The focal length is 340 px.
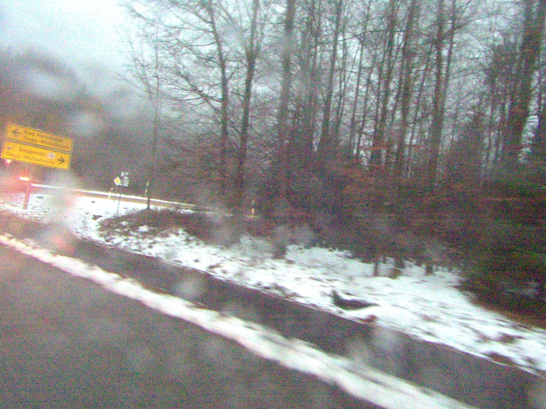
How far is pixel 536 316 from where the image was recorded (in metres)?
6.18

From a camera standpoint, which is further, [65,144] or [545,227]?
[65,144]

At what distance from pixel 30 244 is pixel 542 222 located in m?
10.3

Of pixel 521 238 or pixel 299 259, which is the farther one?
pixel 299 259

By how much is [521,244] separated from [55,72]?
8112 mm

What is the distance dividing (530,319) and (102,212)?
23.5 m

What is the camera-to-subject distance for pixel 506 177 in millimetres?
7610

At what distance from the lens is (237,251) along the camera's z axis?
12192 millimetres

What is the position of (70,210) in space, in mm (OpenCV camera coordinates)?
(-11112, 338, 19328)

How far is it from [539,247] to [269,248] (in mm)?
8804

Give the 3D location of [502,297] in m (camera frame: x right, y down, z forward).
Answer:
(4.83, 1.88, 6.74)

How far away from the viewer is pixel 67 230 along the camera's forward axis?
1066 cm

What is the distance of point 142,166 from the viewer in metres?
16.2

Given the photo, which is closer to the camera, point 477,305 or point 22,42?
point 22,42

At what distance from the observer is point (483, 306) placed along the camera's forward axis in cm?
659

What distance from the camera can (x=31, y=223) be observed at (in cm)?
1100

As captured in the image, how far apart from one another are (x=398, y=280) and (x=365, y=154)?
3.45 m

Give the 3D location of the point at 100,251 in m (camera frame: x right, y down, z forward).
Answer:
(-3.95, 1.05, 8.02)

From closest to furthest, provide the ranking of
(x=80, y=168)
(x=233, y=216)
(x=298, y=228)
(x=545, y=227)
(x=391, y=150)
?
(x=545, y=227), (x=391, y=150), (x=80, y=168), (x=233, y=216), (x=298, y=228)

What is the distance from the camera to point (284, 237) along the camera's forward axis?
11.1 meters

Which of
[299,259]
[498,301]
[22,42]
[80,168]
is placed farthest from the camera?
[80,168]

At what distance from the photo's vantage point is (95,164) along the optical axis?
1541cm

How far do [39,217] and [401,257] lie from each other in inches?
507
